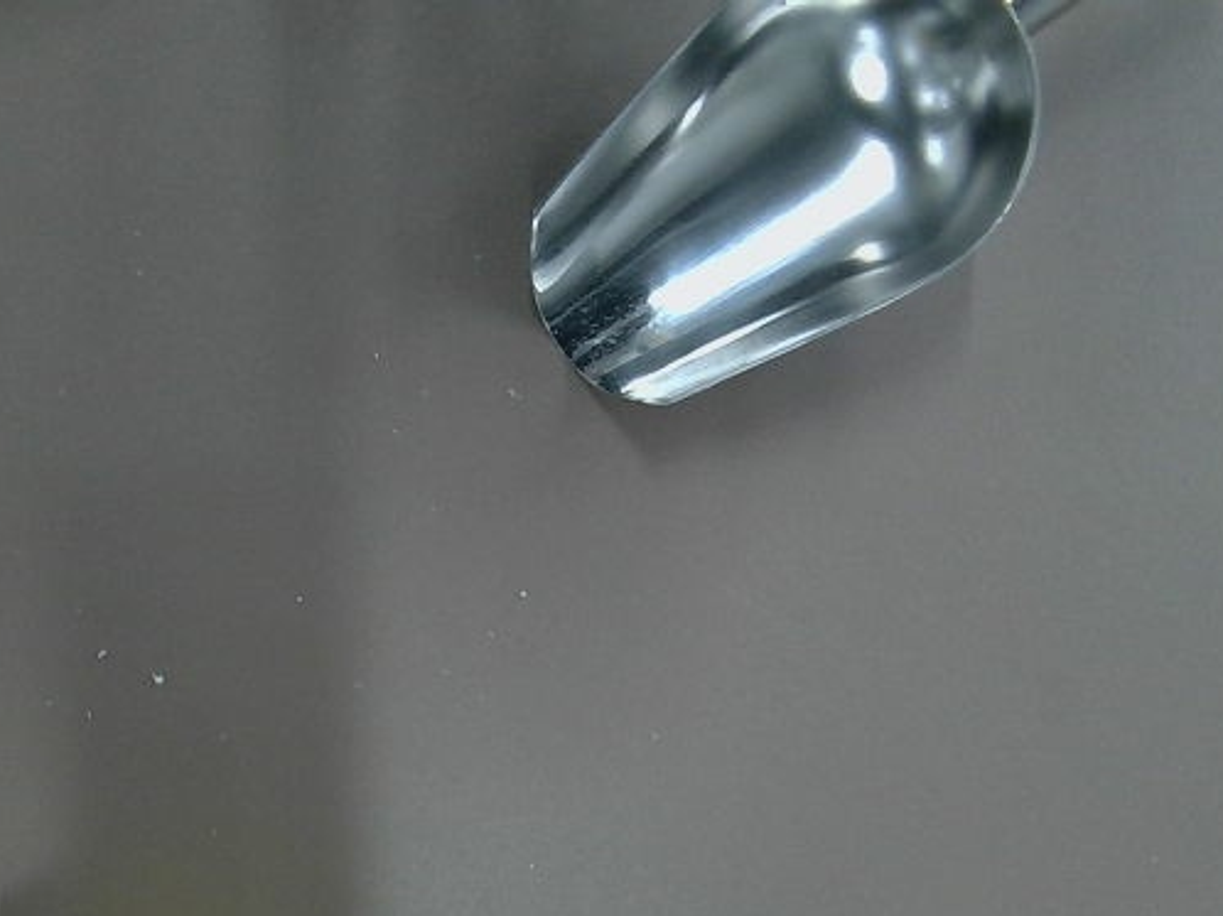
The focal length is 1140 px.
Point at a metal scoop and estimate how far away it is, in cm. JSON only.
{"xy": [823, 148], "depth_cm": 32.3}
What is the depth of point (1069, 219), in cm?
34.8
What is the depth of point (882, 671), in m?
0.356
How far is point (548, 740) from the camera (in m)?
0.359
